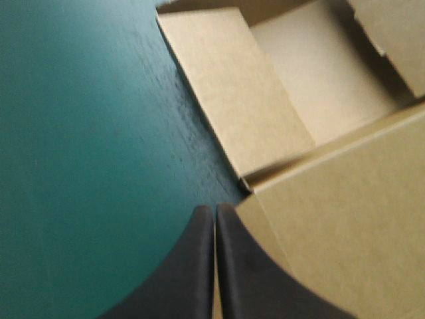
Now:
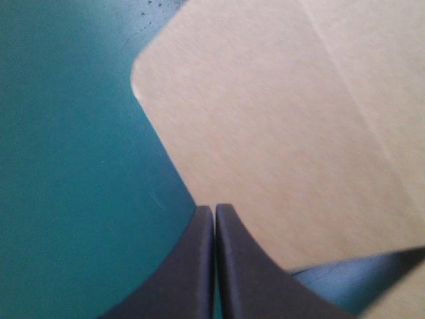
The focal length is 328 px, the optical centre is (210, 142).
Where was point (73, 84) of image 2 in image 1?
[124, 234]
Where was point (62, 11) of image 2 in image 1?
[111, 175]
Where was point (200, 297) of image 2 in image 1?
on the gripper
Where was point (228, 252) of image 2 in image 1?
on the gripper
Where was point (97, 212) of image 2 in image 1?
out of view
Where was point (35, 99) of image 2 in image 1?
[97, 244]
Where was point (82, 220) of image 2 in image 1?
out of view
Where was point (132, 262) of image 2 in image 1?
out of view
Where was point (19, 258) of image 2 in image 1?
out of view
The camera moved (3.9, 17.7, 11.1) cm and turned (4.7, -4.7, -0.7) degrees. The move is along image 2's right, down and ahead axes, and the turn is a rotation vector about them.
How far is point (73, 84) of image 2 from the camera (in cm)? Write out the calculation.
Match in image 1: (124, 234)
Lens distortion: small
With the camera's turn undone = (124, 234) rotated by (-4.7, 4.7, 0.7) degrees = (149, 261)
Shift in y = 261 - 84 = 177 px
Pixels from centre = 261 - 142 = 119 px
Depth = (focal length * move down - pixels from centre * move ahead) / shift = (328 * 17.7 - 119 * 11.1) / 177 = (5805.6 - 1320.9) / 177 = 4484.7 / 177 = 25.3 cm
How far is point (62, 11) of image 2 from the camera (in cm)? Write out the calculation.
Match in image 1: (111, 175)
Lens distortion: small
With the camera's turn undone = (111, 175) rotated by (-4.7, 4.7, 0.7) degrees = (138, 200)
Shift in y = 200 - 11 = 189 px
Pixels from centre = 200 - 142 = 58 px
Depth = (focal length * move down - pixels from centre * move ahead) / shift = (328 * 17.7 - 58 * 11.1) / 189 = (5805.6 - 643.8) / 189 = 5161.8 / 189 = 27.3 cm
